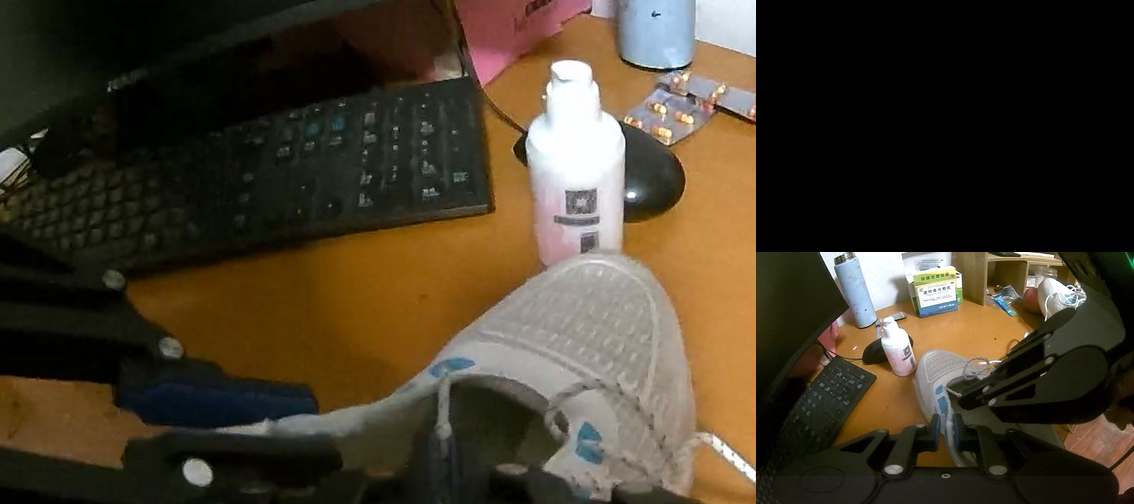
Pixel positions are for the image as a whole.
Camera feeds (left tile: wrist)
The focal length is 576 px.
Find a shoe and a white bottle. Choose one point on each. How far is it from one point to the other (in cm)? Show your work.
Shoe: at (597, 333), depth ≈ 16.8 cm
White bottle: at (578, 164), depth ≈ 23.4 cm
Gap in the image plane ≈ 6.9 cm
Depth gap = 23.4 - 16.8 = 6.6 cm
Distance = sqrt(gap in the image plane^2 + depth gap^2) = sqrt(6.9^2 + 6.6^2) = 9.5 cm
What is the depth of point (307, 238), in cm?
33.7
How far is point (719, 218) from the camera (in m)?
0.295
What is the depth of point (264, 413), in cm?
15.3
